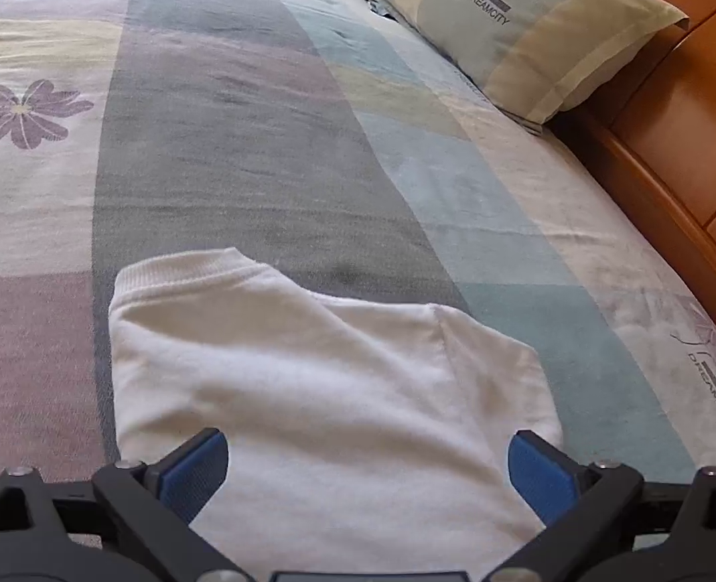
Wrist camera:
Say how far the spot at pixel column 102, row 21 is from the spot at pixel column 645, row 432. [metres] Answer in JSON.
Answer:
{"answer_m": 0.646}
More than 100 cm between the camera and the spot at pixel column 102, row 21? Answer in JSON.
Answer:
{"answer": false}
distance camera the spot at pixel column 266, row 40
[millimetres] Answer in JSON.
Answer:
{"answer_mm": 539}
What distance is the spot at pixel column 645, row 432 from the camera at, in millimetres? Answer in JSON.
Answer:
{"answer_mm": 335}
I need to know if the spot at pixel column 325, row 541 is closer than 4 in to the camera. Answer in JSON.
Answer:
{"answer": false}
